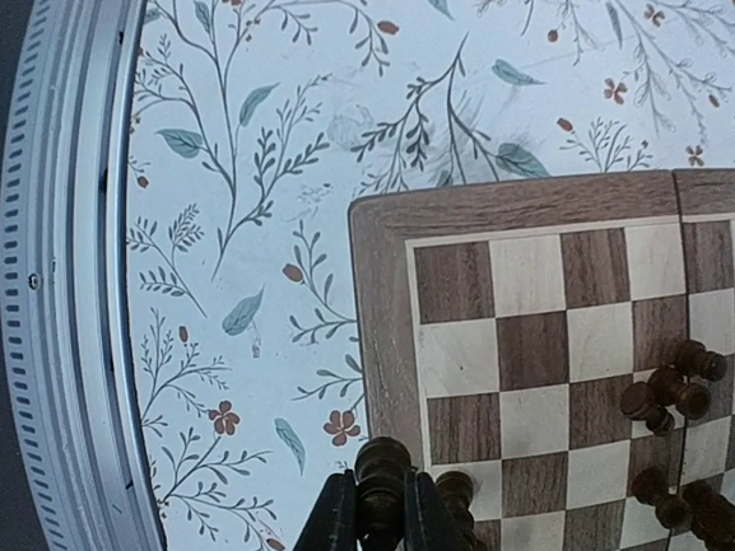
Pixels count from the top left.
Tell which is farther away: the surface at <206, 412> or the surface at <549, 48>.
surface at <206, 412>
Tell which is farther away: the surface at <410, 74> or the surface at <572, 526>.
surface at <410, 74>
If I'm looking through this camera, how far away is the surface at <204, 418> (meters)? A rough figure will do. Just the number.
0.21
